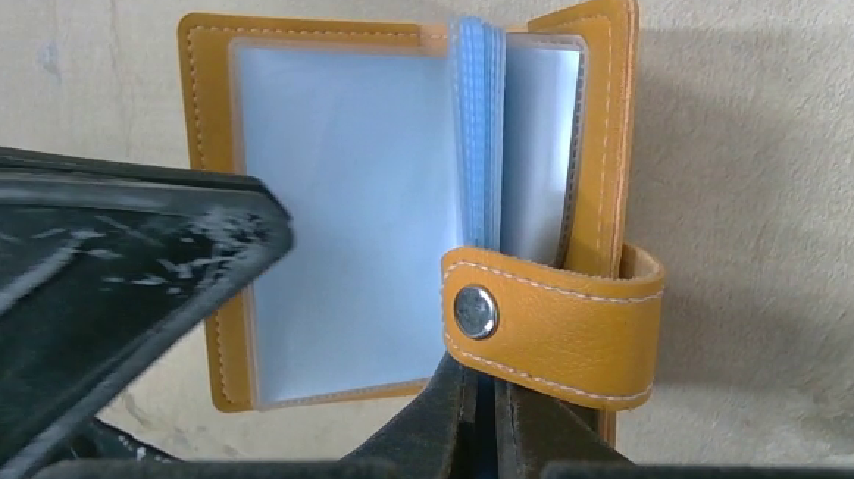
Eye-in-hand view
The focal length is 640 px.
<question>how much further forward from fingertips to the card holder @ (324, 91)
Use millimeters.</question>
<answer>Approx. 31 millimeters.</answer>
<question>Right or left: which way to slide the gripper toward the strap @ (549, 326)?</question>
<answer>Confirmed: right.</answer>
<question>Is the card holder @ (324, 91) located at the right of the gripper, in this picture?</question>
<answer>No.</answer>
